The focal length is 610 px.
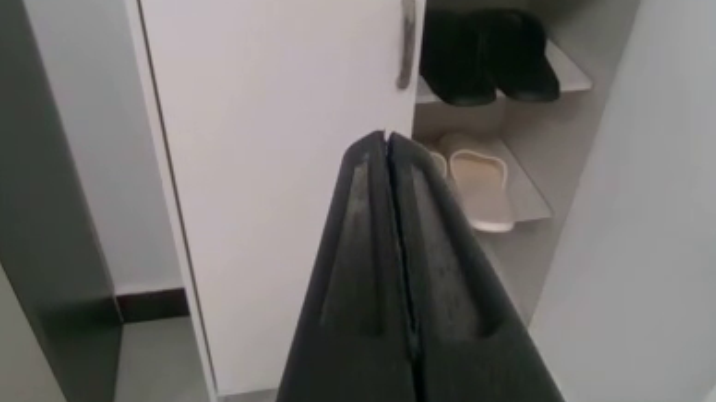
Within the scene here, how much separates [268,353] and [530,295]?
0.43 meters

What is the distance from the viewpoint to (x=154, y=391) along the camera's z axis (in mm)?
1103

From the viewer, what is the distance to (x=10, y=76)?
28.25 inches

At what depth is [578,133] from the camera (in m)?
0.81

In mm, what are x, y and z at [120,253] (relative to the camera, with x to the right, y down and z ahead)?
(-428, 93, 1103)

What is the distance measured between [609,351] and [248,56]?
2.030 feet

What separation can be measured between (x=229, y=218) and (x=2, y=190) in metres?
0.25

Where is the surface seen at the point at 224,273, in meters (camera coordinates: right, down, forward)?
(-0.165, 0.088, 0.756)

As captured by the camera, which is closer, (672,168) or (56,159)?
(672,168)

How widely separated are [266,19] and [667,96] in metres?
0.43

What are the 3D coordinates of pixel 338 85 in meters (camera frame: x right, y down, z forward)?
(-0.021, -0.115, 0.612)

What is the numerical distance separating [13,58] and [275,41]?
384 mm

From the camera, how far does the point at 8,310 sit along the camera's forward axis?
725 mm

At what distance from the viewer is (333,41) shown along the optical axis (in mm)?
579

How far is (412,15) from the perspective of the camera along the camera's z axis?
0.57m

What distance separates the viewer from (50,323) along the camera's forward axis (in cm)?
79.5

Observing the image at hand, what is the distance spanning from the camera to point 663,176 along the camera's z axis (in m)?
0.70

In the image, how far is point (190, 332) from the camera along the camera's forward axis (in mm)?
1189

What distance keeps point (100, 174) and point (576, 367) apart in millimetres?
791

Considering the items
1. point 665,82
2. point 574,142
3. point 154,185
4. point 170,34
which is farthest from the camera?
point 154,185

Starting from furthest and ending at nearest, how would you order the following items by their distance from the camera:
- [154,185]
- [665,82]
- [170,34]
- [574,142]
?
1. [154,185]
2. [574,142]
3. [665,82]
4. [170,34]

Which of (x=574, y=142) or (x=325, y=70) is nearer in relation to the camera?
(x=325, y=70)
